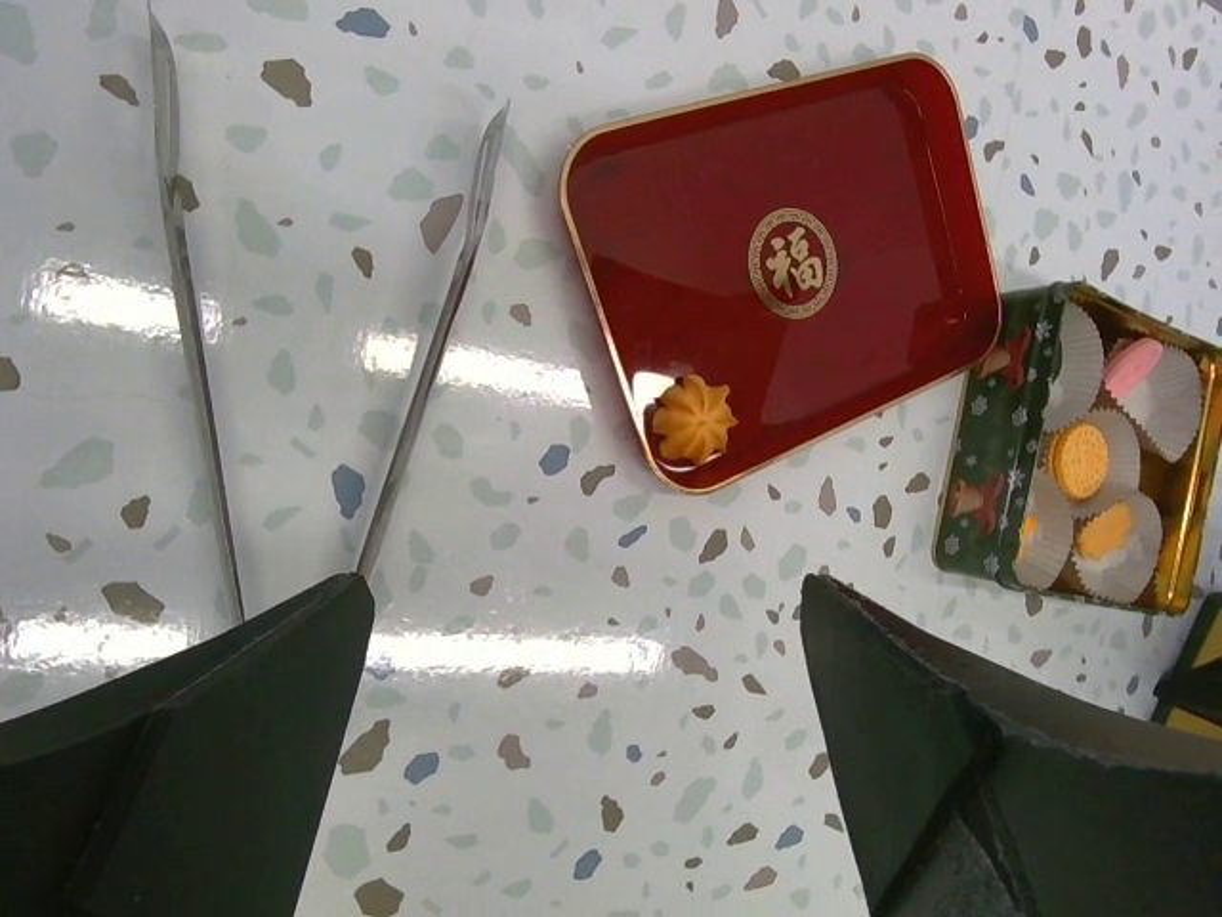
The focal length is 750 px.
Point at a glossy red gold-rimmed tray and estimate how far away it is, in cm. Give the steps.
Pixel: (783, 247)
Opposite edges: (744, 94), (829, 431)
Span in the image = √((829 - 744)² + (431 - 94)²) = 348 px
Actual span ≈ 16.7 cm
Distance from the camera = focal length × actual span / span in the image = 750 × 16.7 / 348 = 36.0 cm
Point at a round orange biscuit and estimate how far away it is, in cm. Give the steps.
Pixel: (1079, 447)
Opposite edges: (1079, 423), (1079, 499)
Span in the image = 499 - 423 = 76 px
Actual span ≈ 4.7 cm
Distance from the camera = focal length × actual span / span in the image = 750 × 4.7 / 76 = 46.4 cm
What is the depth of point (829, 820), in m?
0.418
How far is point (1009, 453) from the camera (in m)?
0.402
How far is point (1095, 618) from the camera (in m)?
0.507
